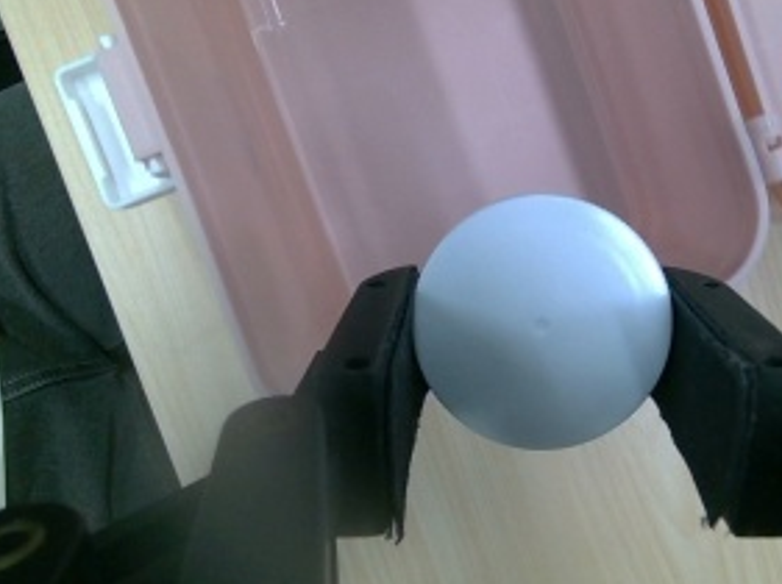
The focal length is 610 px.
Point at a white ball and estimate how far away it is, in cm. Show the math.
Location: (544, 312)
Endpoints: (416, 322), (669, 322)
Span in pixels = 669 − 416 = 253 px
True span ≈ 3.8 cm
Distance = focal length × true span / span in pixels = 610 × 3.8 / 253 = 9.2 cm
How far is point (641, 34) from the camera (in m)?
0.264
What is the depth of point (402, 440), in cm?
8.2
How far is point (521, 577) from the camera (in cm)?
31.6
